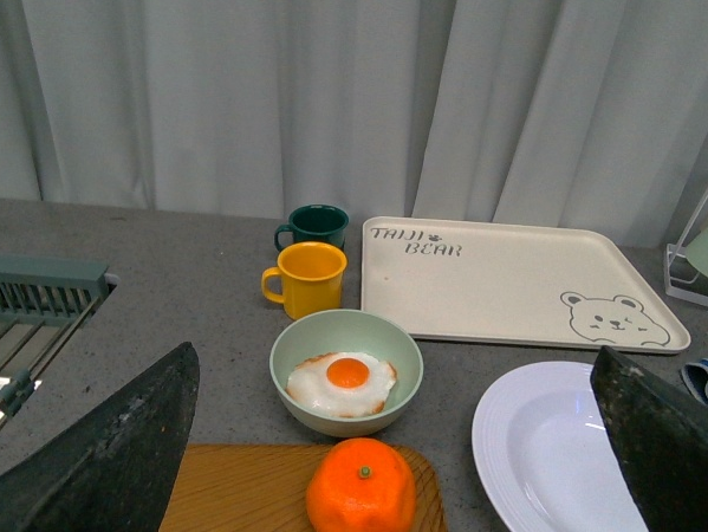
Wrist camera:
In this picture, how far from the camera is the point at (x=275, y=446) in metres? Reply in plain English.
Around 0.381 metres.
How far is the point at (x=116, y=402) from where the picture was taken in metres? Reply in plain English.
About 0.076 metres.
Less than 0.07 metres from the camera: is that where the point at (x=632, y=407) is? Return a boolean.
False
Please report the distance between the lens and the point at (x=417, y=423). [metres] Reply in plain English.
I'd estimate 0.425 metres.
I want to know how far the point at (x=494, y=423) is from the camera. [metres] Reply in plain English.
The camera is 0.390 metres from the point at (x=494, y=423).
